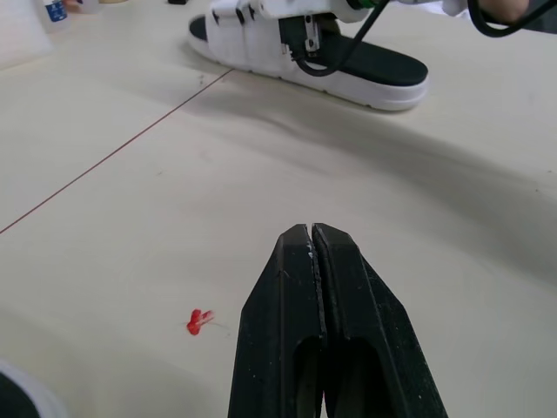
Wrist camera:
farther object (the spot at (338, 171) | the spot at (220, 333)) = The spot at (338, 171)
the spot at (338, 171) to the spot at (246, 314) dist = 184 mm
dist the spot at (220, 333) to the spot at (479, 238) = 156 mm
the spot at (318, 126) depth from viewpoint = 273 mm
